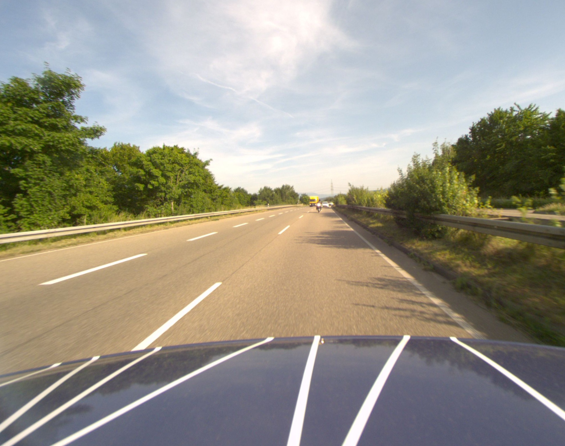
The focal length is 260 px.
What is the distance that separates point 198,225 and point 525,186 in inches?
1417

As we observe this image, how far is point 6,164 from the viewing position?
44.9 ft

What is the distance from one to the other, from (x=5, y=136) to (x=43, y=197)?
3718 millimetres

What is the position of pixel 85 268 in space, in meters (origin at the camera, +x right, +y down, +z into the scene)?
(-5.46, 1.24, 8.43)

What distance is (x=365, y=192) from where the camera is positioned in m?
22.7

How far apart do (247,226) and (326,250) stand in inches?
434

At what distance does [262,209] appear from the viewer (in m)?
46.9

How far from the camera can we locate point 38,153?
40.5ft

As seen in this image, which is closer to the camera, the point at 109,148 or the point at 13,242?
the point at 13,242

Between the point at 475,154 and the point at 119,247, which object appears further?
the point at 475,154

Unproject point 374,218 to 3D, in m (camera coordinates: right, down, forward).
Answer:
(5.91, -0.27, 16.19)

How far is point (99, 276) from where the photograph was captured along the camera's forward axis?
736 cm

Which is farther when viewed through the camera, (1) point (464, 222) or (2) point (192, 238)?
(2) point (192, 238)

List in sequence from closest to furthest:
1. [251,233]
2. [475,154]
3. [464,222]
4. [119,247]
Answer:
1. [464,222]
2. [119,247]
3. [251,233]
4. [475,154]

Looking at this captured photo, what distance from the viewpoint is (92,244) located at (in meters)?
13.0

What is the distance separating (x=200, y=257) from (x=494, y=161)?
41969mm

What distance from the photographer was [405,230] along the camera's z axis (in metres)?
10.1

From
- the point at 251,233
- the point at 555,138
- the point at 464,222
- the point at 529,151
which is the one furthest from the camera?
the point at 529,151

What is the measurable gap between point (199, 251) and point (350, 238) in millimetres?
5969

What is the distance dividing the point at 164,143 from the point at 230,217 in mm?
15549

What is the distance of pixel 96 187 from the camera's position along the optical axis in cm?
2333

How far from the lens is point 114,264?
8.71 meters

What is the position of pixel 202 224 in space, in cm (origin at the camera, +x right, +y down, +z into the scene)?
(-617, 7, 2221)
